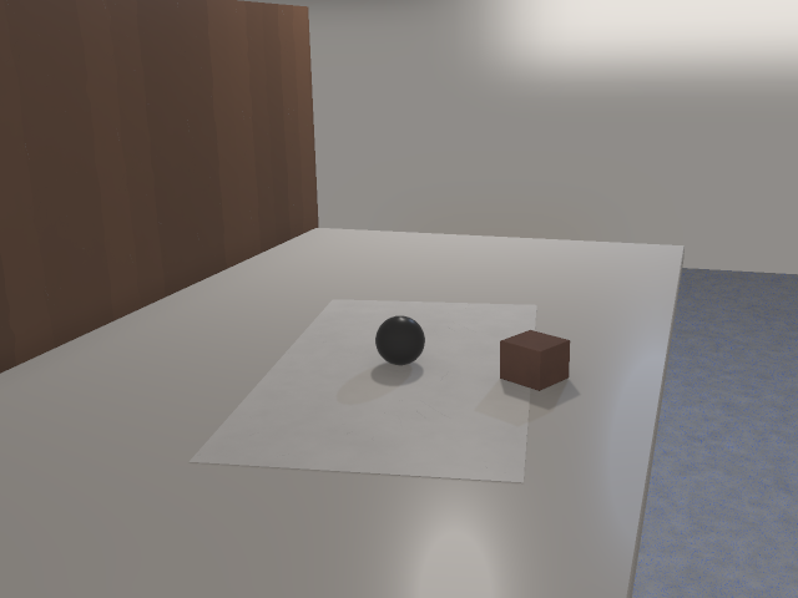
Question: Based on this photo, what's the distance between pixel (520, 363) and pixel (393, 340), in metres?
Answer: 0.169

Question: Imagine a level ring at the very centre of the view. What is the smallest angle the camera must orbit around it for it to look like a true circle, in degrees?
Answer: 74

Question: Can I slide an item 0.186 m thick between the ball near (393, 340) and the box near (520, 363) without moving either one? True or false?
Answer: false

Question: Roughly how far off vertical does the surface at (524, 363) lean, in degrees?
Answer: 0

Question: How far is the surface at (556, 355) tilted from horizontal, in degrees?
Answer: 90

